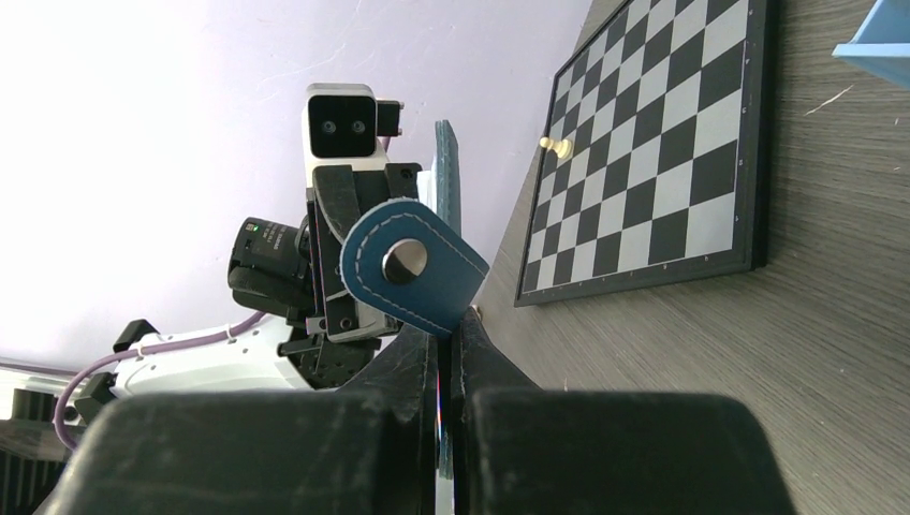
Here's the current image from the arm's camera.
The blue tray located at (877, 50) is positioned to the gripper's right.
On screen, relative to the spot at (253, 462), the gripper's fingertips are higher.
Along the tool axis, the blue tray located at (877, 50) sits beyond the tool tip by 7.3cm.
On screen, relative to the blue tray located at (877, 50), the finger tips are lower.
